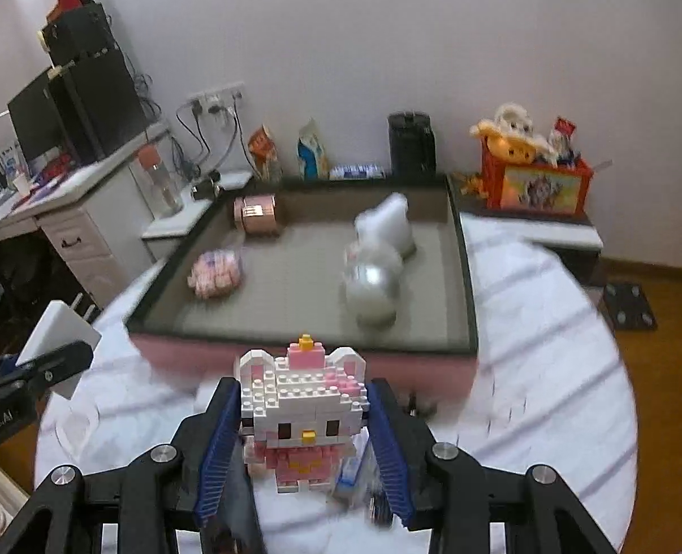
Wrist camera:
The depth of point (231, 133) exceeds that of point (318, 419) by 106 centimetres.
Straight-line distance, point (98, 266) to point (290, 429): 119 centimetres.
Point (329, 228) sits 41 centimetres from the camera.
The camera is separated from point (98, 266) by 98 centimetres.
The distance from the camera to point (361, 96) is 102 centimetres.
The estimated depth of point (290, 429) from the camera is 11 centimetres.
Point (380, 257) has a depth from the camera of 29 centimetres.
